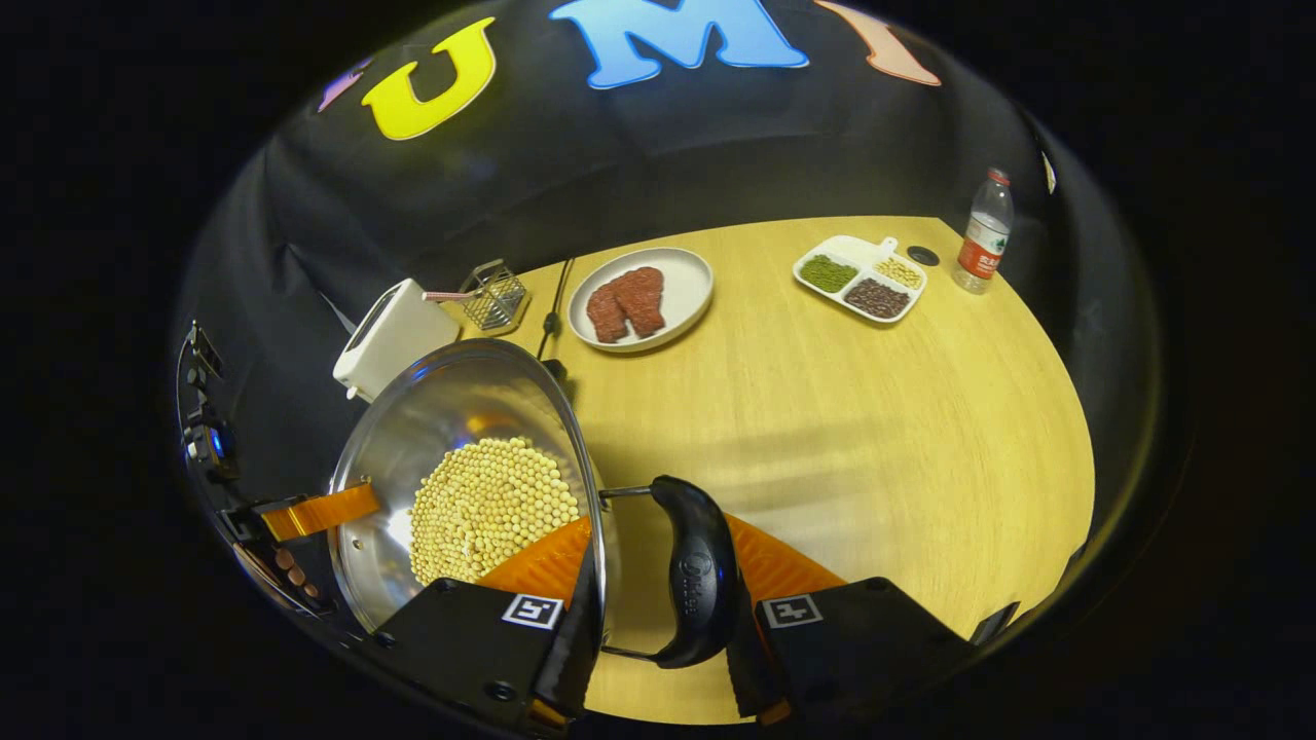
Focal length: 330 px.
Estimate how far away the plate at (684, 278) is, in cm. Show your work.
Real size ≈ 21.0 cm
Opposite edges: (570, 326), (713, 275)
Size in the image = sqrt((713 - 570)^2 + (326 - 275)^2) = 152 px
Depth = focal length * real size / size in the image = 330 * 21.0 / 152 = 45.6 cm
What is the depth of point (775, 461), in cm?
26.6
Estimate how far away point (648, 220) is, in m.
0.54
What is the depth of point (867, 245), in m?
0.38
